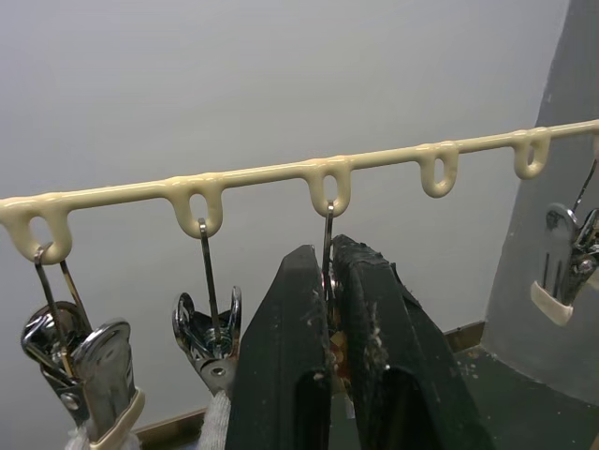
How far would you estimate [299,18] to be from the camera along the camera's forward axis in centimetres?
59.6

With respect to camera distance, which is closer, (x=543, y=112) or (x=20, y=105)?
(x=20, y=105)

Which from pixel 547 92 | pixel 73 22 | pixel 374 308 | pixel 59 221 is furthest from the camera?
pixel 547 92

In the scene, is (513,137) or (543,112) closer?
(513,137)

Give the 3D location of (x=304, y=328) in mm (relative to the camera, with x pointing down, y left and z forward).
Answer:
(19, -1, 65)

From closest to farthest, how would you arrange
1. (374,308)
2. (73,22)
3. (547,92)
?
(374,308)
(73,22)
(547,92)

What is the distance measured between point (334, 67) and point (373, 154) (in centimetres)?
57.9

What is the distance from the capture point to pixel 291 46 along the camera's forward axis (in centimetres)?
61.0

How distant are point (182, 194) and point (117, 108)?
0.54 metres

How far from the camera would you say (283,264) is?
0.09m

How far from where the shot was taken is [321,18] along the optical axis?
23.90 inches

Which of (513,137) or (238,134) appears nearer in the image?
(513,137)

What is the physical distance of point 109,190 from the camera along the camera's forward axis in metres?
0.12

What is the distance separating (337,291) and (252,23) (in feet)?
1.95

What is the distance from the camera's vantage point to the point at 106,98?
0.56 m

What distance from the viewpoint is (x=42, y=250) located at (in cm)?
12.0

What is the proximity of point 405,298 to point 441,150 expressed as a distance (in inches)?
2.94

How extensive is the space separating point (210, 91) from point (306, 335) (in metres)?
0.60

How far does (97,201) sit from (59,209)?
11 mm

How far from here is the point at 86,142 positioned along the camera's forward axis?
57.0cm

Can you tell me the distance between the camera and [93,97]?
55.0 centimetres

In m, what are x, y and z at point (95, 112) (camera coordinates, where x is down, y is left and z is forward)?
(-0.164, 0.306, 0.559)

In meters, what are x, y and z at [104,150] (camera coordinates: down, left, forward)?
(-0.112, 0.305, 0.582)
